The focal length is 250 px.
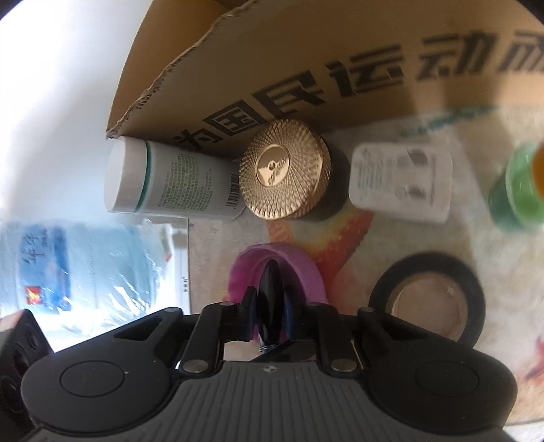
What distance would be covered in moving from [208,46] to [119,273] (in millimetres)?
455

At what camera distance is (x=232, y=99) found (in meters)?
0.106

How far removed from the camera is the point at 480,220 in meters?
0.094

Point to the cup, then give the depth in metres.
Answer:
(306, 272), 0.128 metres

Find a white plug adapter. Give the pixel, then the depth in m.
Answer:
(401, 184), 0.083 m

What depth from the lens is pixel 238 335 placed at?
0.294 ft

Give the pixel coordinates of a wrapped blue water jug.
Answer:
(68,269)

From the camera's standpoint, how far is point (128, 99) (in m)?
0.141

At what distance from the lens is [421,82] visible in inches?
3.18

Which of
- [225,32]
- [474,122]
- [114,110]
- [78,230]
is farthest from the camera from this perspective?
[78,230]

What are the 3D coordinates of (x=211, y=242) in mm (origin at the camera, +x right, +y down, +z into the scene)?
(-53, 10, 227)

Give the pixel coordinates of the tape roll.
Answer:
(427, 296)

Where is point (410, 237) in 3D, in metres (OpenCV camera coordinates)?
(0.074, 0.003, 0.119)

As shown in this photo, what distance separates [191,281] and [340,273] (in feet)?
0.533

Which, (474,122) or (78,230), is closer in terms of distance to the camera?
(474,122)

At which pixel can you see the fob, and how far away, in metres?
[270,296], 0.120 metres

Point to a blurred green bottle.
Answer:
[520,194]

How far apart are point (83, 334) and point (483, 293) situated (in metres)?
0.547

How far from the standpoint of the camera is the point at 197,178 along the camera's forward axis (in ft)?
0.512

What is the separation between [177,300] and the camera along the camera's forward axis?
1.660 feet

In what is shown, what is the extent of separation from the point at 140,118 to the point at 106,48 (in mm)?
766

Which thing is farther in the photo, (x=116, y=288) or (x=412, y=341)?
(x=116, y=288)

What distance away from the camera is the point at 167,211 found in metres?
0.156
